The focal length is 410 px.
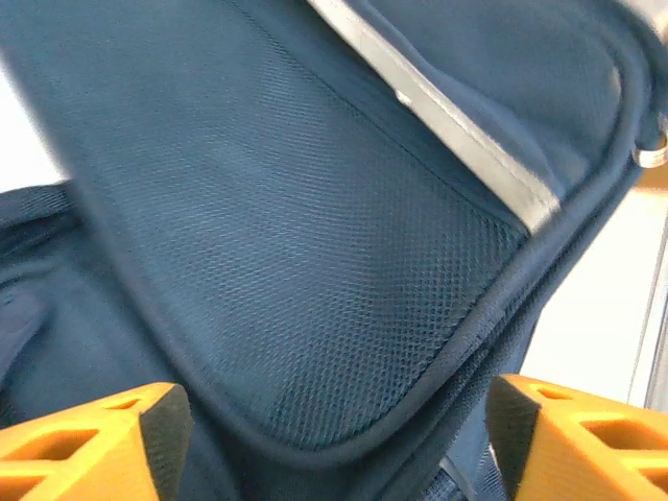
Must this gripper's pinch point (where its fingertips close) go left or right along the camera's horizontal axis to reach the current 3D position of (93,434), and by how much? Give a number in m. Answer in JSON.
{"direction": "left", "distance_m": 0.042}

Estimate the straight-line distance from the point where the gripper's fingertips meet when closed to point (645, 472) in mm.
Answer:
57

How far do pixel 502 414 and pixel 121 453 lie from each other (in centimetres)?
7.5

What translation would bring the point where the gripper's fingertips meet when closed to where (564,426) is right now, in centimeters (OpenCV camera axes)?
(3.8, -0.5, -2.7)

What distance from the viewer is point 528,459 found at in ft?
0.25

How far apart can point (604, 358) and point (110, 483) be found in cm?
27.9

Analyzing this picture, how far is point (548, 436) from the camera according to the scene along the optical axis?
7.0cm

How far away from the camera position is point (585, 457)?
0.197ft

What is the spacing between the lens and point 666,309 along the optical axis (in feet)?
0.91

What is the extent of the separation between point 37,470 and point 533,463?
83 mm

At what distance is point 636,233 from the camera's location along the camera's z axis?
296 mm

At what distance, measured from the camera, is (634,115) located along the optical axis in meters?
0.14

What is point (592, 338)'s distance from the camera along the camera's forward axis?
0.831 ft

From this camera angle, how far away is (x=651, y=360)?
0.26 metres

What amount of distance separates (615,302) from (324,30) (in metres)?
0.25

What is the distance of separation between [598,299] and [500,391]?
0.23 m

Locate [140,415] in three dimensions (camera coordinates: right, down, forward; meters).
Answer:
(-0.035, 0.031, 0.075)

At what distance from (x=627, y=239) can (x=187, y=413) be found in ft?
1.05

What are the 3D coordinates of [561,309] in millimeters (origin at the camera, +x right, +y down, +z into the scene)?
(147, 39, 256)

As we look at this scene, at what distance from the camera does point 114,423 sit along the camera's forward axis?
0.234ft

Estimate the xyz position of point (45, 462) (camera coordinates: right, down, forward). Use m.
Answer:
(-0.043, 0.032, 0.060)
